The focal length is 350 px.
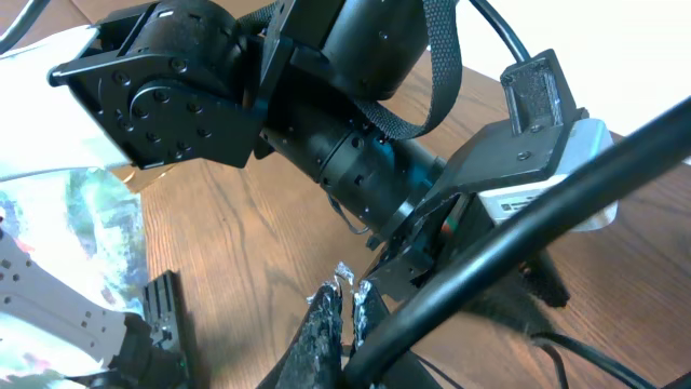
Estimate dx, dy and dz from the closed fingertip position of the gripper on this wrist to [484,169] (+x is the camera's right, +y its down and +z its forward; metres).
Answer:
(0.063, -0.045, 0.058)

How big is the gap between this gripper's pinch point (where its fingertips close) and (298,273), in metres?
0.498

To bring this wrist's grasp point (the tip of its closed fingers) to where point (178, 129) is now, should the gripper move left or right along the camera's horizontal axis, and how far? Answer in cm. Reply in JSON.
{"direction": "left", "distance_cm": 7.6}

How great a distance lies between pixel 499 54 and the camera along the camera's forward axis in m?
0.654

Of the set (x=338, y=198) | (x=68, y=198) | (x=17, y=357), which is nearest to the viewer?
(x=338, y=198)

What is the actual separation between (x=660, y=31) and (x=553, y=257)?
0.959 feet

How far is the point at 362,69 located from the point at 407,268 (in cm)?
10.0

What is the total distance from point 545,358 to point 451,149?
35.6 centimetres

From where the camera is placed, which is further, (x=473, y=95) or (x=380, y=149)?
(x=473, y=95)

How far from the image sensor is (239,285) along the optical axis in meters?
0.606

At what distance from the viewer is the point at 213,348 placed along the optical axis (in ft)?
1.791

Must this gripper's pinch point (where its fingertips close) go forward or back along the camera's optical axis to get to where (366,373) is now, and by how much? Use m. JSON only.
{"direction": "back", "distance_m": 0.039}

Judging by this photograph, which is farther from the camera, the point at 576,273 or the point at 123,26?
the point at 576,273

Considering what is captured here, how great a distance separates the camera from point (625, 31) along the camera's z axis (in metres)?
0.438

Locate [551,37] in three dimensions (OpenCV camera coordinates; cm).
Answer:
(32.3, -23.9, 53.5)

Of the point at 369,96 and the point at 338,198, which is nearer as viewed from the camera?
the point at 369,96

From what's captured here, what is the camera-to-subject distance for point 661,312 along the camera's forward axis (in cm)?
37.7

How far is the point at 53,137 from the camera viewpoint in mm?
163

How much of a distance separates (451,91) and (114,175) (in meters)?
0.974

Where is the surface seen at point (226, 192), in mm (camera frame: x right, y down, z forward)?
(-258, 1, 782)

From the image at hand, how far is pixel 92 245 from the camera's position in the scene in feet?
3.164

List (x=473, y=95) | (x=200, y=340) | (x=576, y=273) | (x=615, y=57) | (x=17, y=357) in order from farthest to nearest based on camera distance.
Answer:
1. (x=473, y=95)
2. (x=200, y=340)
3. (x=615, y=57)
4. (x=576, y=273)
5. (x=17, y=357)

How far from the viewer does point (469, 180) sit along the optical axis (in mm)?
156

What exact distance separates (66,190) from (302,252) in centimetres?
68.5

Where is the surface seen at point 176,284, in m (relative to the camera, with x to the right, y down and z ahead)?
(-0.312, 0.174, 0.656)

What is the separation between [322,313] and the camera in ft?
0.252

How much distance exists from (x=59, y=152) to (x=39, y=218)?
946 millimetres
